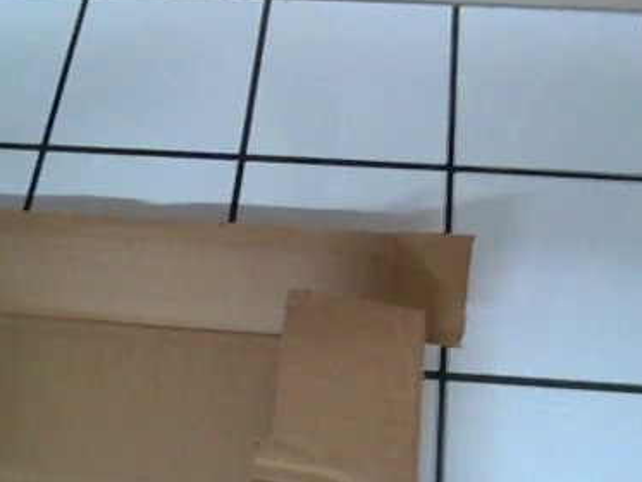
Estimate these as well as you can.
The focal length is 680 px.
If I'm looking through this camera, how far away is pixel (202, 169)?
332 millimeters
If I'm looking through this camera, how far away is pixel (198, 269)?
311 millimeters
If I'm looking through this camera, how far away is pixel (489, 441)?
268 millimeters
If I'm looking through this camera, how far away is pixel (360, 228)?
313 millimeters
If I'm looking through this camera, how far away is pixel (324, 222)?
314 millimeters
